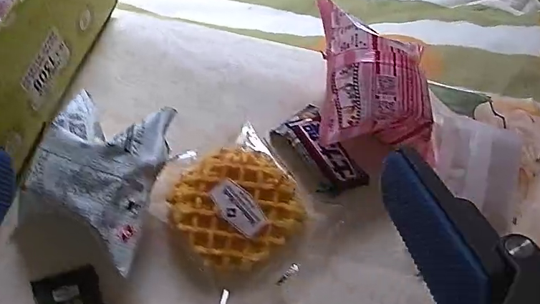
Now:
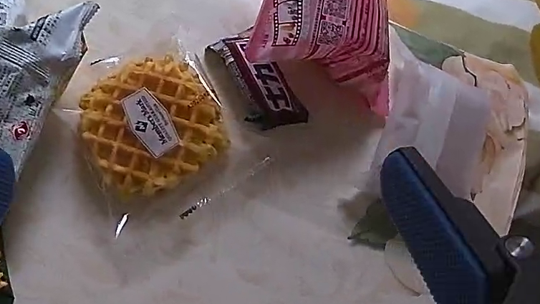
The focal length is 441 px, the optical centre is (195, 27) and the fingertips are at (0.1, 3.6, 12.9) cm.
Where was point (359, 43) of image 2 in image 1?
[409, 113]
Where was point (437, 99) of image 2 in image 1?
[477, 147]
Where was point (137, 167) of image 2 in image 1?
[232, 248]
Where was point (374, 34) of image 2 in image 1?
[419, 103]
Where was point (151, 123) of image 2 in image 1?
[239, 209]
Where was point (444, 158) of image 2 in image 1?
[488, 195]
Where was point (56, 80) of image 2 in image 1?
[148, 183]
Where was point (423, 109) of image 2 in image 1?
[467, 159]
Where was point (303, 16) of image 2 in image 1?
[361, 99]
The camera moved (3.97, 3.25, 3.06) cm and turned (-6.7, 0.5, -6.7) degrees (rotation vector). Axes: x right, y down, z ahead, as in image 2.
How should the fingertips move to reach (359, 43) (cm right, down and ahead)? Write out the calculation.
Same point in image 1: (409, 113)
Lens distortion: too large to triangulate
Estimated depth ~ 23.7 cm
Right of the camera ~ 9.3 cm
Down from the camera ~ 0.9 cm
From the fingertips = (right, down, depth) - fingertips = (9.3, 0.9, 23.7) - (0.1, 3.6, 12.9) = (9.2, -2.7, 10.8) cm
Between the fingers? no
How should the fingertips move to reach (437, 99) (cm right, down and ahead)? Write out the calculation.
Same point in image 1: (477, 147)
Lens distortion: too large to triangulate
Estimated depth ~ 23.0 cm
Right of the camera ~ 14.4 cm
Down from the camera ~ 4.2 cm
From the fingertips = (right, down, depth) - fingertips = (14.4, 4.2, 23.0) - (0.1, 3.6, 12.9) = (14.3, 0.6, 10.1) cm
Between the fingers? no
